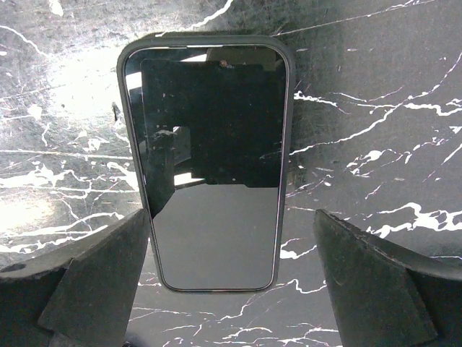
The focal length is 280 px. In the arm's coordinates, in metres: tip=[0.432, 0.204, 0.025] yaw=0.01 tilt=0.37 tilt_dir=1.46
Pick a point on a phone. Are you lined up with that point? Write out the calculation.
Phone: at (207, 101)
Spot straight below the gripper: (230, 210)
Gap right in the picture ~ -0.009 m
Gap up in the picture ~ 0.058 m
Picture right, in the arm's axes = (cos(yaw), sin(yaw)) = (cos(0.01), sin(0.01)) = (1.000, 0.010)
Picture up, in the arm's axes = (-sin(yaw), cos(yaw)) = (-0.010, 1.000)
Move = gap right * picture right + gap up * picture up = -0.009 * (1.000, 0.010) + 0.058 * (-0.010, 1.000) = (-0.010, 0.058) m
Target = tip + move = (0.432, 0.204) + (-0.010, 0.058) = (0.422, 0.262) m
Distance to move = sqrt((-0.010)**2 + 0.058**2) = 0.059 m
Lined up (within 0.02 m)? 0.059 >= 0.02, so no
